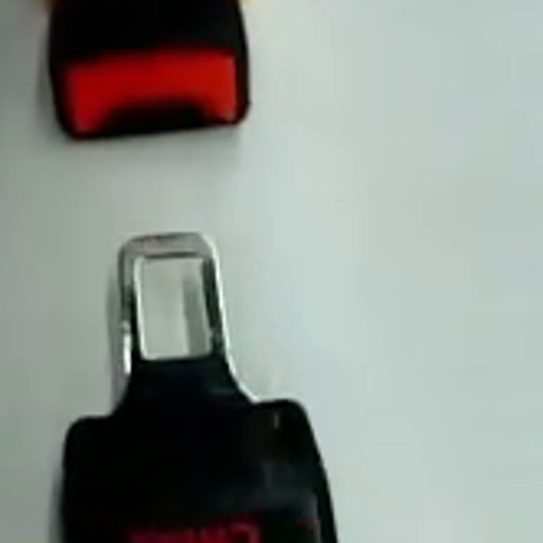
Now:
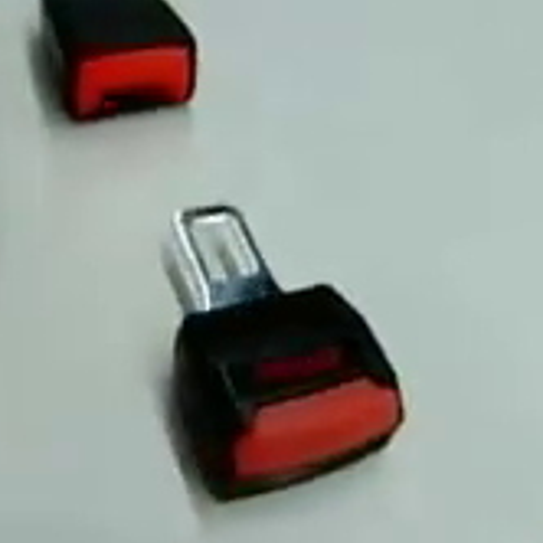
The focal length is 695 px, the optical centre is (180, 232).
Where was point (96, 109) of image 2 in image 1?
[102, 127]
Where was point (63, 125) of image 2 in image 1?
[63, 141]
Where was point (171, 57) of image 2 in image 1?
[210, 66]
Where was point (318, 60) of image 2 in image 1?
[452, 78]
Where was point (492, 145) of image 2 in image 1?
out of view
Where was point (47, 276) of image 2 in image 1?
out of view
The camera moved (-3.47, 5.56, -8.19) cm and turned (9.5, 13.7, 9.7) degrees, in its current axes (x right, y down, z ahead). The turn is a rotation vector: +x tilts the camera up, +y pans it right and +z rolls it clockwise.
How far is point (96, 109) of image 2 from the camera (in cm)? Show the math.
In image 1: (102, 127)
Lens distortion: small
Corrected for the turn = (102, 127) rotated by (-9.5, -13.7, -9.7) degrees = (-80, 270)
Parallax in x = -80 - 96 = -176 px
Pixels from centre = -80 - 180 = -260 px
Depth = (focal length · move right - pixels from centre · move ahead) / parallax = (695 · (-3.47) - (-260) · (-8.19)) / (-176) = (-2411.65 - 2129.4) / (-176) = -4541.05 / (-176) = 25.8 cm
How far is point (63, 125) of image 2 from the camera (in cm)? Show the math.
In image 1: (63, 141)
Lens distortion: small
Corrected for the turn = (63, 141) rotated by (-9.5, -13.7, -9.7) degrees = (-122, 292)
Parallax in x = -122 - 63 = -185 px
Pixels from centre = -122 - 180 = -302 px
Depth = (focal length · move right - pixels from centre · move ahead) / parallax = (695 · (-3.47) - (-302) · (-8.19)) / (-185) = (-2411.65 - 2473.38) / (-185) = -4885.03 / (-185) = 26.4 cm
